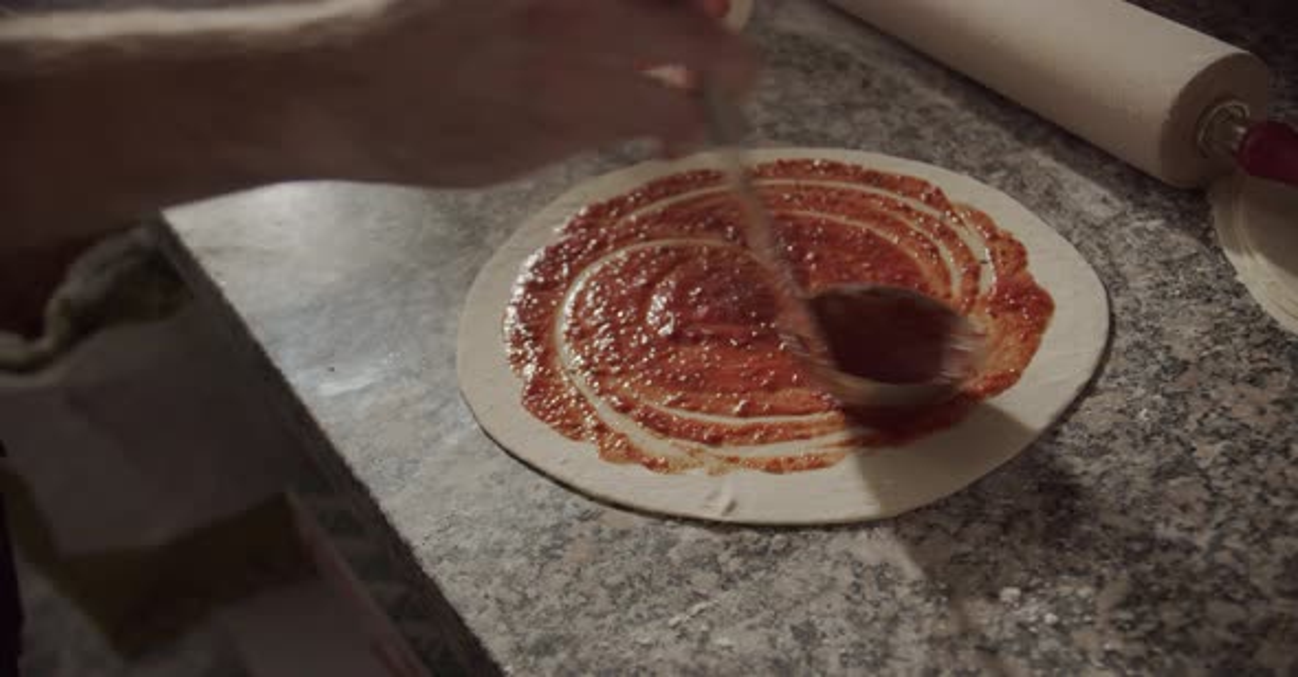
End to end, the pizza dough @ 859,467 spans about 300 millimeters.
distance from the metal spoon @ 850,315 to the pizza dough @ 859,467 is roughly 80 millimeters
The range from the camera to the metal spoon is 839 millimeters.
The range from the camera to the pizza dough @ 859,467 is 803 millimeters.
